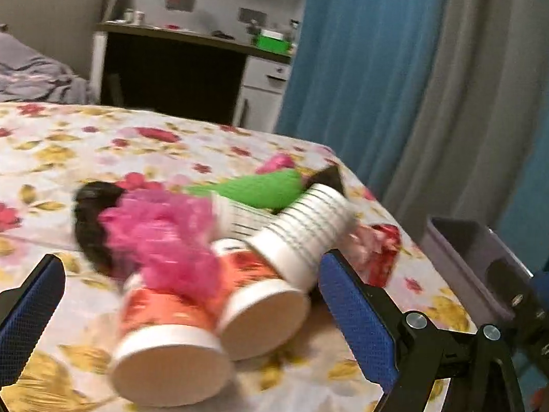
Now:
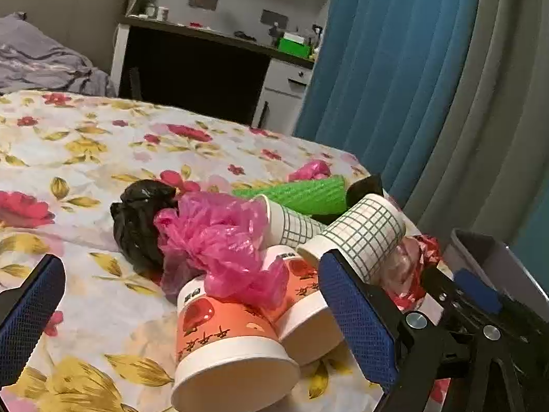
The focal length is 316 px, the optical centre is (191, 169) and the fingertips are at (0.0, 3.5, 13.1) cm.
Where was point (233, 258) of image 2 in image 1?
[163, 251]
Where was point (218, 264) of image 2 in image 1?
[150, 257]
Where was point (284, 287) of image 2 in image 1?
[219, 279]
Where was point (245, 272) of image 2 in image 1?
[173, 264]
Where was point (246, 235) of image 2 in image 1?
[177, 229]
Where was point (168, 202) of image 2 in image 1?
[114, 202]
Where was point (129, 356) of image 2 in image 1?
[82, 347]
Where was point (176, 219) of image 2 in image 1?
[118, 217]
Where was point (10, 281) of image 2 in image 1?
out of view
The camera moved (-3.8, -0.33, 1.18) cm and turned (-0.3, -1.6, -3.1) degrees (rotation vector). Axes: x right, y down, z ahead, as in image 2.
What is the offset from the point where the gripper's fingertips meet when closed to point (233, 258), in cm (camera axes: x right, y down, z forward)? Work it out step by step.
Match in image 1: (163, 251)
Lens distortion: small
With the camera's turn undone = (163, 251) rotated by (0.3, 1.6, 3.1) degrees = (168, 248)
Disparity in x = 168 - 233 = -65 px
Pixels from centre = 168 - 191 = -23 px
Depth = (focal length × move right - pixels from centre × move ahead) / disparity = (316 × (-3.8) - (-23) × 1.18) / (-65) = (-1200.8 - (-27.14)) / (-65) = -1173.66 / (-65) = 18.1 cm
Right of the camera ≈ 2.5 cm
Down from the camera ≈ 5.2 cm
From the fingertips = (right, down, depth) - fingertips = (2.5, 5.2, 18.1) - (0.0, 3.5, 13.1) = (2.5, 1.7, 5.0) cm
Between the fingers? no
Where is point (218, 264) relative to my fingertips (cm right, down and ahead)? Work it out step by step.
Match in image 1: (150, 257)
Lens distortion: small
With the camera's turn undone = (150, 257) rotated by (0.3, 1.6, 3.1) degrees = (154, 253)
Disparity in x = 154 - 218 = -64 px
Pixels from centre = 154 - 191 = -37 px
Depth = (focal length × move right - pixels from centre × move ahead) / disparity = (316 × (-3.8) - (-37) × 1.18) / (-64) = (-1200.8 - (-43.66)) / (-64) = -1157.14 / (-64) = 18.1 cm
Right of the camera ≈ 1.6 cm
Down from the camera ≈ 5.6 cm
From the fingertips = (right, down, depth) - fingertips = (1.6, 5.6, 18.1) - (0.0, 3.5, 13.1) = (1.6, 2.1, 5.0) cm
Between the fingers? no
